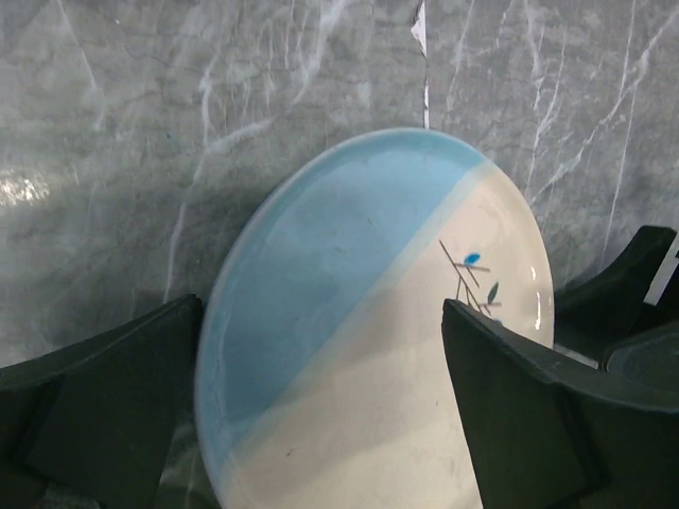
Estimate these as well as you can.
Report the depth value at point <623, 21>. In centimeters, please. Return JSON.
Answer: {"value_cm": 29.8}
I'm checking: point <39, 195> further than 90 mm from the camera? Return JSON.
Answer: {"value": true}
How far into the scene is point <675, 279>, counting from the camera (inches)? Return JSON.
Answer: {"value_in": 10.7}
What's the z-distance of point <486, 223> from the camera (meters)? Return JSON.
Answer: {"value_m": 0.220}
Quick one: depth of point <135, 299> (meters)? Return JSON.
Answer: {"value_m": 0.143}
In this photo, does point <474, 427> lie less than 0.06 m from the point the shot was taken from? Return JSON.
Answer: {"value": false}
